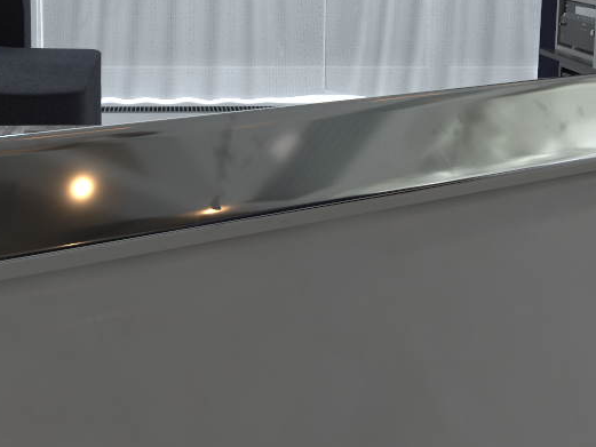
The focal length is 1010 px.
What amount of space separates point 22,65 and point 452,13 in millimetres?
1894

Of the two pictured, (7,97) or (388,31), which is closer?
(7,97)

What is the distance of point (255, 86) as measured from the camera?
4019 millimetres

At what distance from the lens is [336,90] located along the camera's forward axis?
4.08m

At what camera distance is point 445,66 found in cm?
408

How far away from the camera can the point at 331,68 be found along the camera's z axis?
13.3ft

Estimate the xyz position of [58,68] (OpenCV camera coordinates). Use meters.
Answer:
(-0.68, -0.44, 2.84)

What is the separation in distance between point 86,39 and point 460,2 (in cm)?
152

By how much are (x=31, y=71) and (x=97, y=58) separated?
0.34m

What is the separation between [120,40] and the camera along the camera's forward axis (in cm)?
392

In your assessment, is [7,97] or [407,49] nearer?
[7,97]

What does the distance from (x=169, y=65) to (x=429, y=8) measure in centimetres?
108

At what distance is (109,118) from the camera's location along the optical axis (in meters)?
3.67

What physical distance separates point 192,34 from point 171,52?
0.12 metres

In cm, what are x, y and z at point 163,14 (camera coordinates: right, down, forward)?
(-53, -81, 389)

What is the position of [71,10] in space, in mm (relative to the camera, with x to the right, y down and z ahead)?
(-879, -815, 3820)

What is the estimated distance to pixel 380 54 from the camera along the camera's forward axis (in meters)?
4.04

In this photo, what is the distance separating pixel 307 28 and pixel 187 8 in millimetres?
487

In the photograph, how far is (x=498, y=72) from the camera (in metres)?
4.16

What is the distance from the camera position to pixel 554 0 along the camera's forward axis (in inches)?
160
